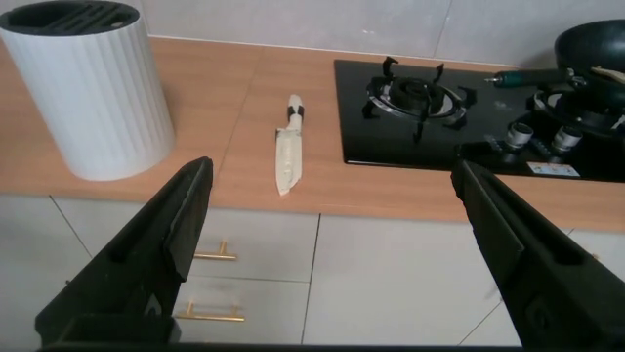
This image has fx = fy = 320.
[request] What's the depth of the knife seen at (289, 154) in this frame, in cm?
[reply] About 51.6 cm.
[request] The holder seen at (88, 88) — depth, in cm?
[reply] About 36.7 cm.
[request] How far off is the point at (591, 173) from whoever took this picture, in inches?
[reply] About 22.5 in.
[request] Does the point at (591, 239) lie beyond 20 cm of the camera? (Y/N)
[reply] Y.
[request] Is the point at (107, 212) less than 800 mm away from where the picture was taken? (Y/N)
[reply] Y.
